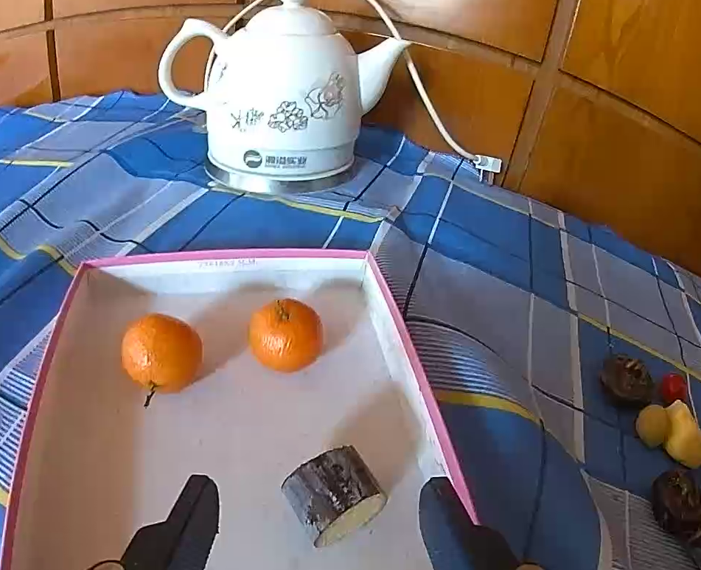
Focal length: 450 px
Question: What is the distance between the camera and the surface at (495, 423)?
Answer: 0.223 m

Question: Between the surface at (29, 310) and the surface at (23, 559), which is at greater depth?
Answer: The surface at (29, 310)

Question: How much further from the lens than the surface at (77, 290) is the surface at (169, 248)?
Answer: 0.088 m

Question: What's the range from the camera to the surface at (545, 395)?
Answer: 0.270 m

